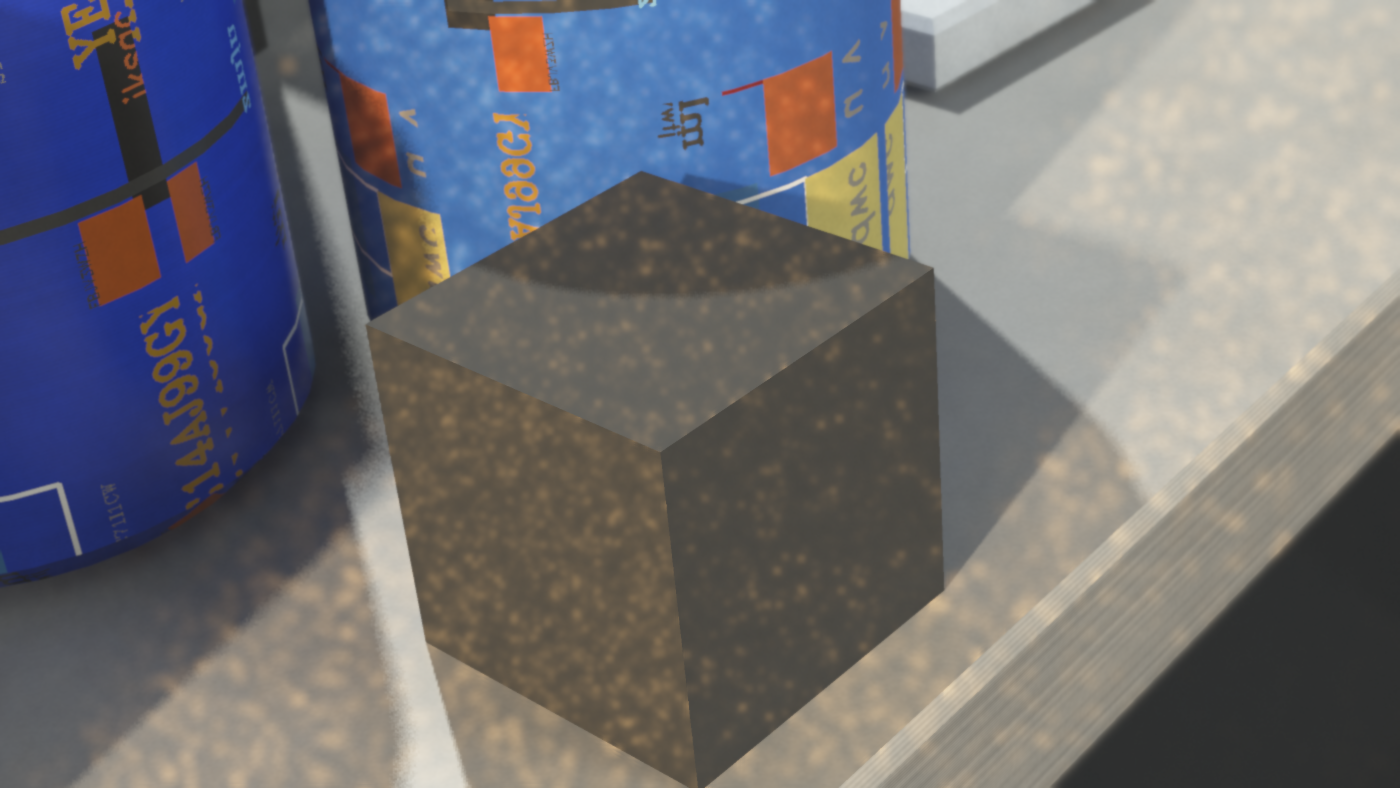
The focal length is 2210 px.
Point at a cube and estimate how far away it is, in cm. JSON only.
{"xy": [668, 465], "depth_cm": 21.9}
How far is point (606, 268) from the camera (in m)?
0.25
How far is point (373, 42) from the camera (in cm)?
28.2
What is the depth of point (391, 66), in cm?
28.2
